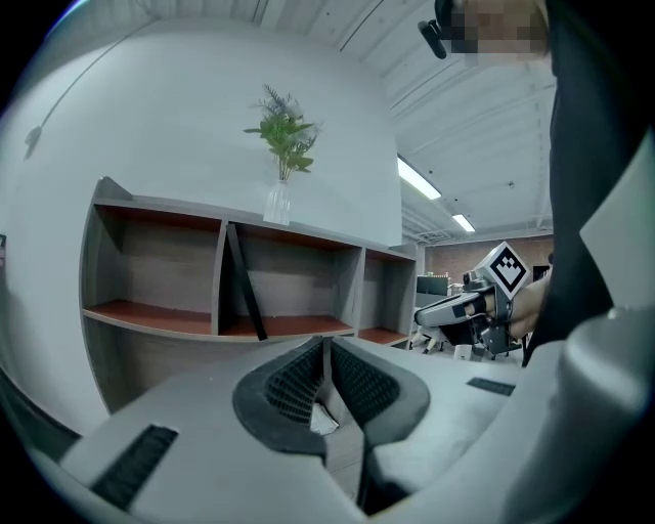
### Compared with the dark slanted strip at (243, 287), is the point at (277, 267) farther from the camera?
yep

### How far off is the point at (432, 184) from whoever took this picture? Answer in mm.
1702

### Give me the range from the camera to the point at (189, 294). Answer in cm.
29.9

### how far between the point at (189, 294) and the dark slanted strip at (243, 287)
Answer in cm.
20.8

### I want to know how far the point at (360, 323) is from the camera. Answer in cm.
53.6

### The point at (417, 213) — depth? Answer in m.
3.307

